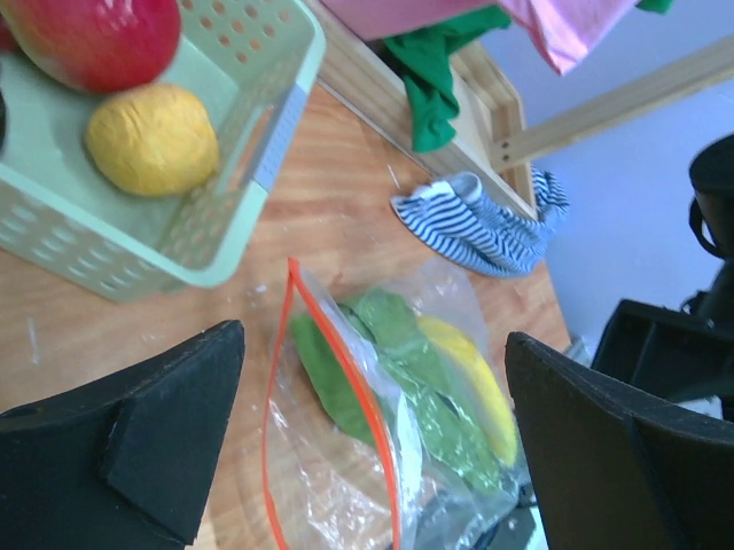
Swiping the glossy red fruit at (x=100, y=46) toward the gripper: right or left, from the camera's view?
Right
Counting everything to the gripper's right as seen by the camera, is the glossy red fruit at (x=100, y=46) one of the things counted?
No
